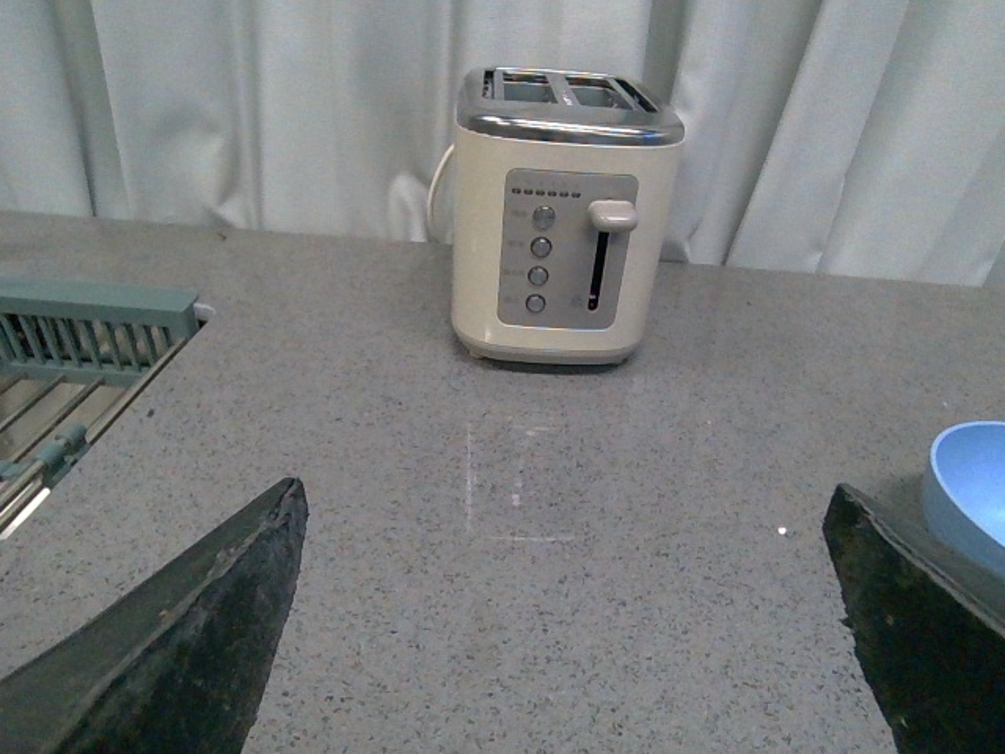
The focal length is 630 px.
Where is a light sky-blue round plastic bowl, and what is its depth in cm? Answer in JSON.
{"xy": [964, 475], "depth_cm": 37.3}
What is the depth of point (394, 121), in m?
0.643
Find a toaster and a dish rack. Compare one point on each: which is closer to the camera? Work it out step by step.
Toaster: pixel (567, 156), depth ≈ 39.1 cm
Dish rack: pixel (82, 344), depth ≈ 59.3 cm
Compare the depths: 39.1 < 59.3
Closer: toaster
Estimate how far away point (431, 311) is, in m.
0.566
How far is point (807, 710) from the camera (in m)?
0.271
